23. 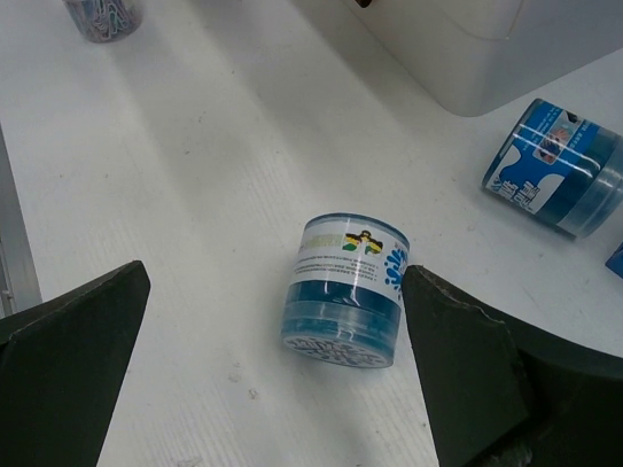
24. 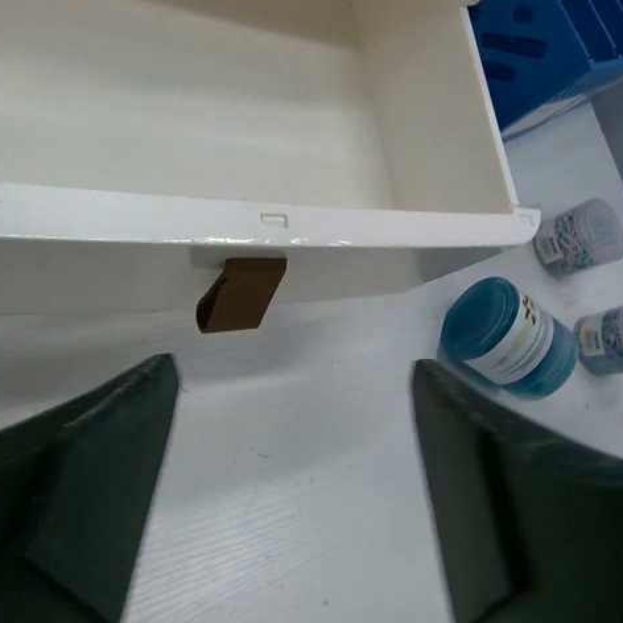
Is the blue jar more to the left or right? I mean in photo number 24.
right
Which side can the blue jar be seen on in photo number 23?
right
